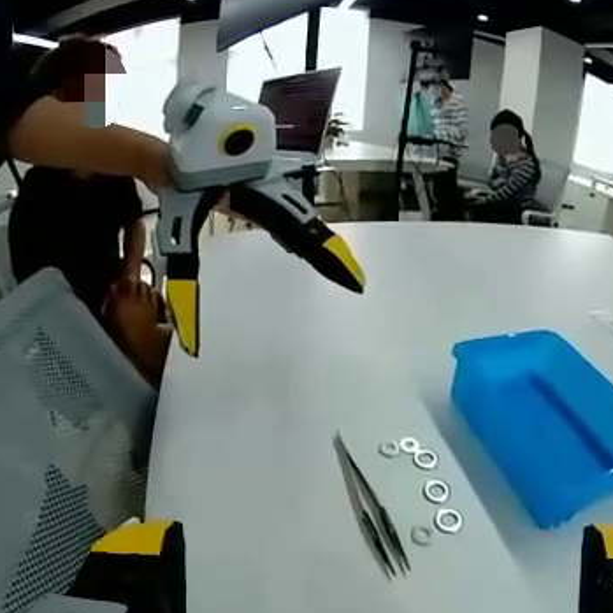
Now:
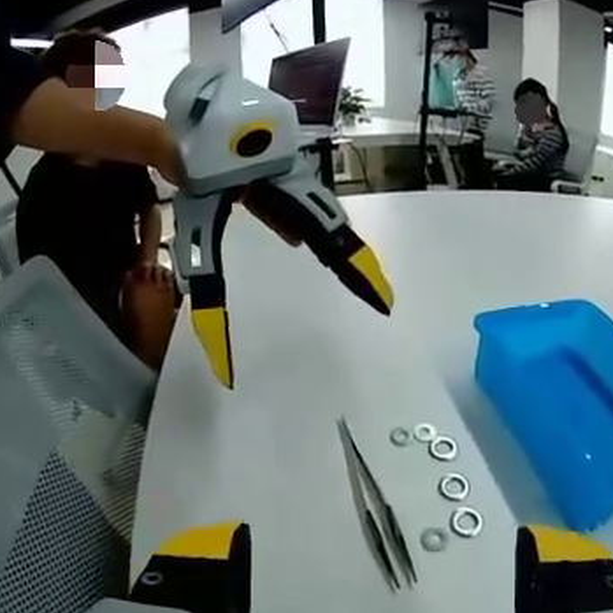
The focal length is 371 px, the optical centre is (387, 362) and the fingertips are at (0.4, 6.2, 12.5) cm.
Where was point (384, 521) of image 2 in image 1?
[379, 521]
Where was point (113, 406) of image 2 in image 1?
[116, 419]
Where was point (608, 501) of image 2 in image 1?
[569, 503]
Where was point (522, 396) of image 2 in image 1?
[494, 414]
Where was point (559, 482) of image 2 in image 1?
[526, 487]
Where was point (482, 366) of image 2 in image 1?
[458, 388]
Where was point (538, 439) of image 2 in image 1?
[508, 451]
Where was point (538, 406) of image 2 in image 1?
[508, 422]
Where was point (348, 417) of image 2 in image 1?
[343, 433]
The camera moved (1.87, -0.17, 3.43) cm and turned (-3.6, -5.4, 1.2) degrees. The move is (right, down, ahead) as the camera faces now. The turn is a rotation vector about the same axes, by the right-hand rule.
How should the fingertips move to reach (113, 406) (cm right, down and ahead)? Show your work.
Same point in image 1: (116, 419)
Lens distortion: noticeable, but triangulation still works here
Without the rotation = (116, 419) rotated by (3.6, 5.4, -1.2) degrees = (169, 398)
Shift in x = 169 − 113 = 56 px
Pixels from centre = 169 − 387 = -218 px
Depth = (focal length × move right − pixels from centre × move ahead) ÷ shift = (371 × 1.87 − (-218) × 3.43) ÷ 56 = (693.77 − (-747.74)) ÷ 56 = 1441.51 ÷ 56 = 25.7 cm
Right of the camera ≈ -23.8 cm
Down from the camera ≈ 3.8 cm
Offset = (right, down, depth) − fingertips = (-23.8, 3.8, 25.7) − (0.4, 6.2, 12.5) = (-24.2, -2.4, 13.2) cm
Between the fingers? no
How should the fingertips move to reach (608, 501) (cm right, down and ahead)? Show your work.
Same point in image 1: (569, 503)
Lens distortion: too large to triangulate
Estimated depth ≈ 15.2 cm
Right of the camera ≈ 11.1 cm
Down from the camera ≈ 7.0 cm
Offset = (right, down, depth) − fingertips = (11.1, 7.0, 15.2) − (0.4, 6.2, 12.5) = (10.7, 0.8, 2.7) cm
Between the fingers? no
